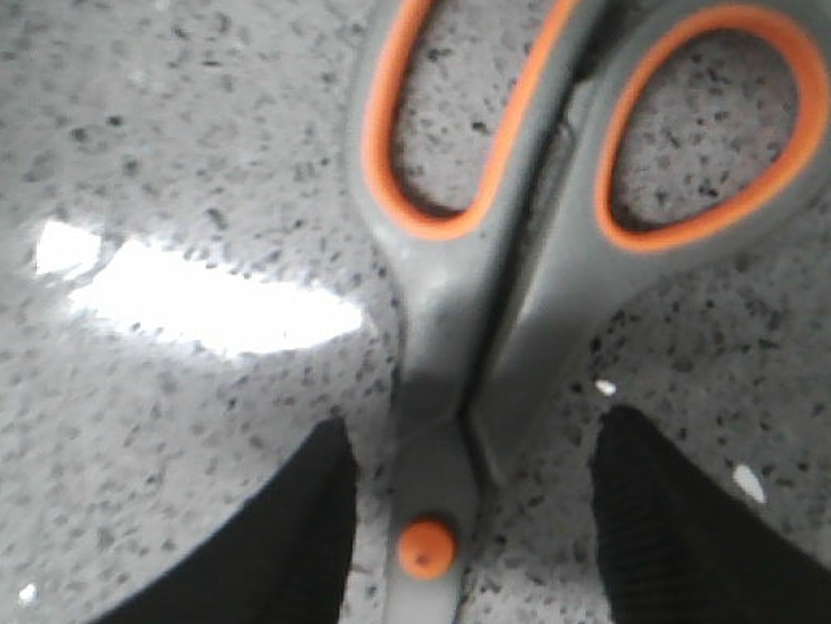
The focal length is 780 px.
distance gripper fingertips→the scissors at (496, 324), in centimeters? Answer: 2.6 centimeters from the fingertips.
